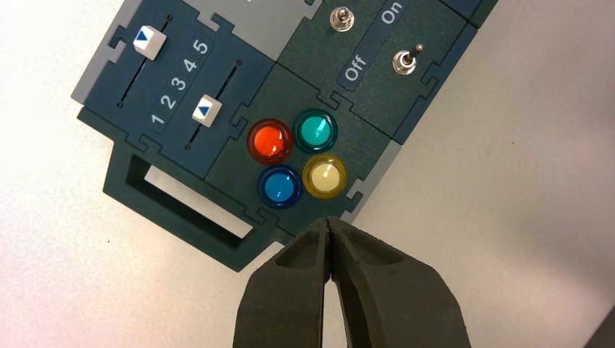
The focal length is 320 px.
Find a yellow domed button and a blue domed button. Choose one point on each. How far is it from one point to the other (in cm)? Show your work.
Yellow domed button: at (325, 177), depth ≈ 22.4 cm
Blue domed button: at (279, 187), depth ≈ 22.4 cm
Gap across the image ≈ 3.3 cm
Depth gap = 22.4 - 22.4 = 0.0 cm
Total distance = √(gap across the image² + depth gap²) = √(3.3² + 0.0²) = 3.3 cm
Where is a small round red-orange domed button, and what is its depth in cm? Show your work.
Pixel: (268, 141)
Edge pixels: (247, 141), (293, 141)
Size in the image = 293 - 247 = 46 px
Physical size ≈ 3.2 cm
Distance from the camera = focal length × physical size / size in the image = 320 × 3.2 / 46 = 22.3 cm
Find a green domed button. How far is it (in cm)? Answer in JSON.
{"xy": [316, 130], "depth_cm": 21.9}
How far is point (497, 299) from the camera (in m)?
0.341
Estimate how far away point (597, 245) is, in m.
0.338
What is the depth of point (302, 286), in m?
0.078
